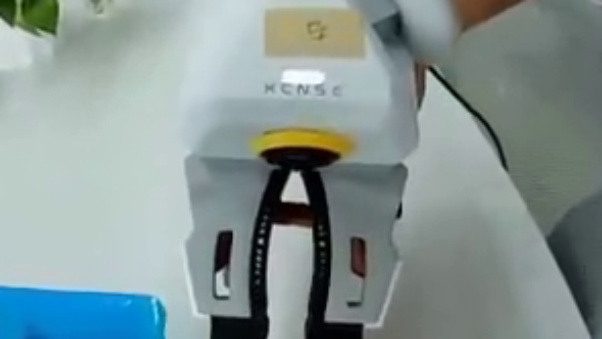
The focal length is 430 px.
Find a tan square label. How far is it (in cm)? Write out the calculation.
Location: (298, 33)
Edge pixels: (266, 30), (364, 33)
Apparent size = sqrt((364 - 266)**2 + (33 - 30)**2) = 98 px
Physical size ~ 2.5 cm
Distance from the camera = focal length * physical size / apparent size = 430 * 2.5 / 98 = 11.0 cm
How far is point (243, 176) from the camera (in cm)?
16.5
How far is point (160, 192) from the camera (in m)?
0.354
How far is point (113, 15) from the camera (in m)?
0.772
